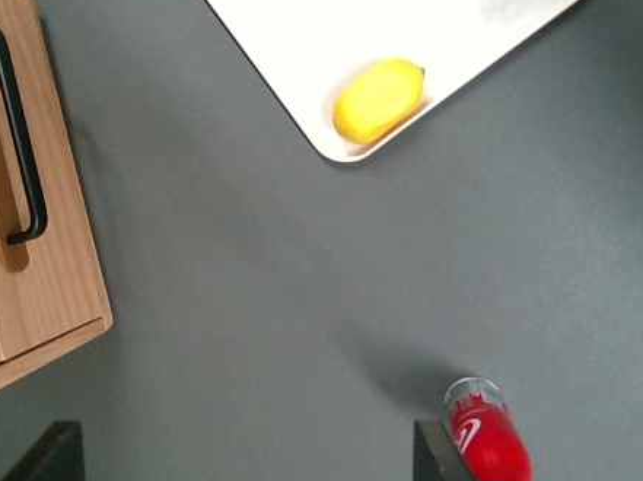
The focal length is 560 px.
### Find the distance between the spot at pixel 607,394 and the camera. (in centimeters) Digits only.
49.7

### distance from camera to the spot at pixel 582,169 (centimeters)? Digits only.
47.7

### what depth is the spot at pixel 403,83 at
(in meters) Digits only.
0.442

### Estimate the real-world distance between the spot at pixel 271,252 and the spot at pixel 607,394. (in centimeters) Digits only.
31.4

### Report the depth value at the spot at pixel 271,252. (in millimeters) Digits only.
518

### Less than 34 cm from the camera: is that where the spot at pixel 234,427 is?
No

